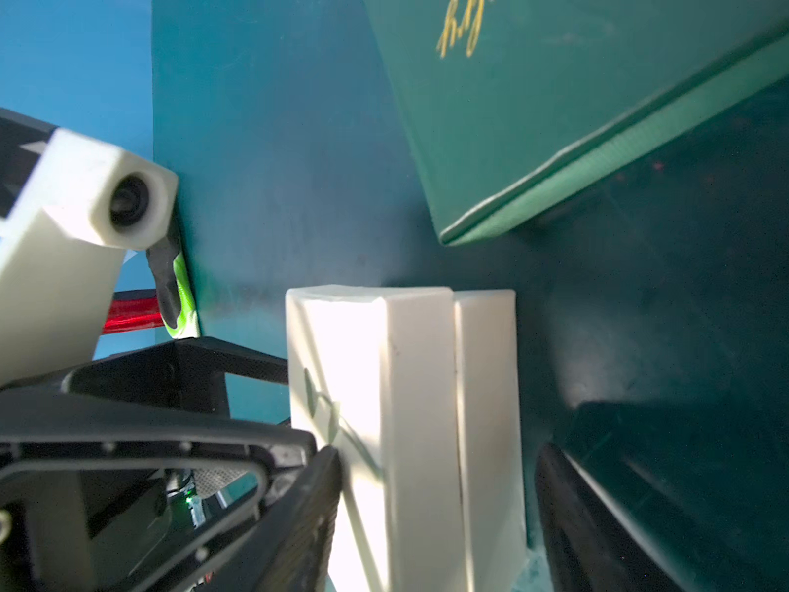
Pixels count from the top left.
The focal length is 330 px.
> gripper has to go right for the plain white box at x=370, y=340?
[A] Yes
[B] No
[B]
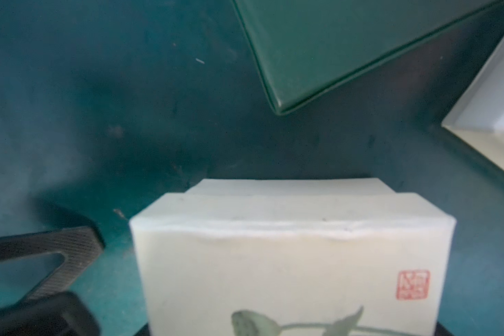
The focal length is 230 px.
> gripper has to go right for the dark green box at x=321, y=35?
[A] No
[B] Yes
[B]
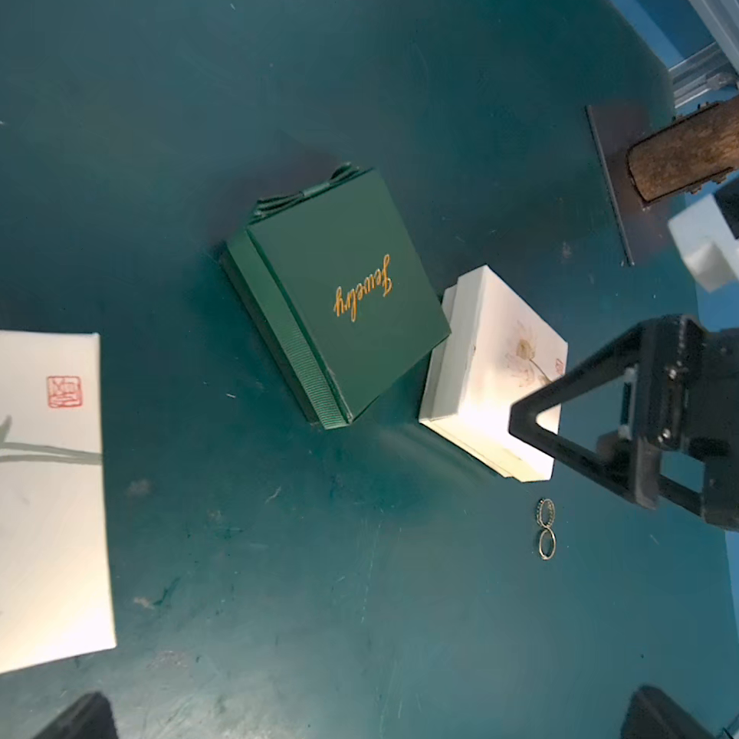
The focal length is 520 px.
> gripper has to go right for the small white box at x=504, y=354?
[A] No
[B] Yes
[B]
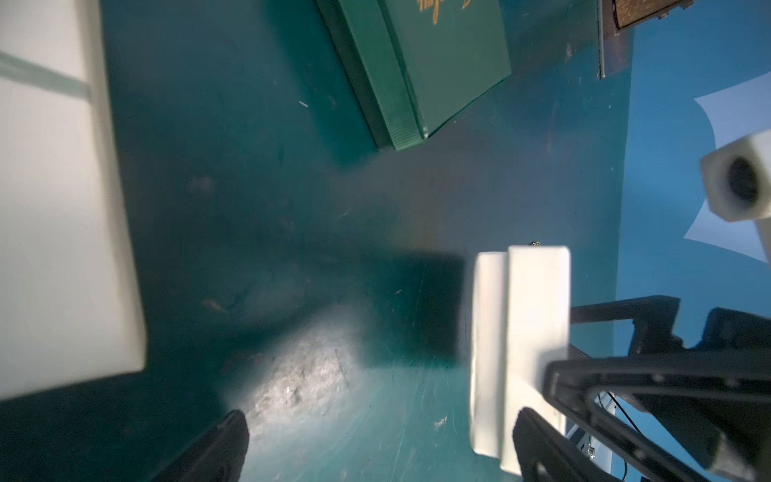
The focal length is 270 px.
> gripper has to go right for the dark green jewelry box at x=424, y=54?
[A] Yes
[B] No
[A]
